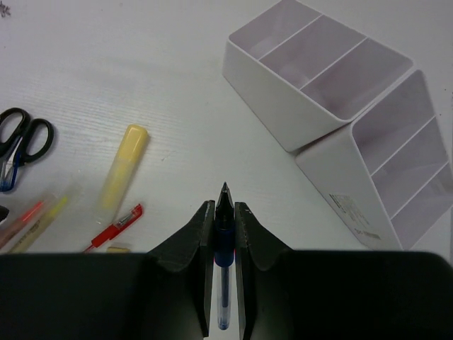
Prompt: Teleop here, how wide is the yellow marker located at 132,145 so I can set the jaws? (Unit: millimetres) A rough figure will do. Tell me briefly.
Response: The yellow marker located at 132,145 is roughly 24 millimetres across.

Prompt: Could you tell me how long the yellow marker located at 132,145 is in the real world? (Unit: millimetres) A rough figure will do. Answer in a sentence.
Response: The longest side of the yellow marker located at 132,145 is approximately 116 millimetres.

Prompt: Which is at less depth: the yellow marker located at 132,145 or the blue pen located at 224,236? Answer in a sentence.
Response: Depth-wise, of the yellow marker located at 132,145 and the blue pen located at 224,236, the nearer is the blue pen.

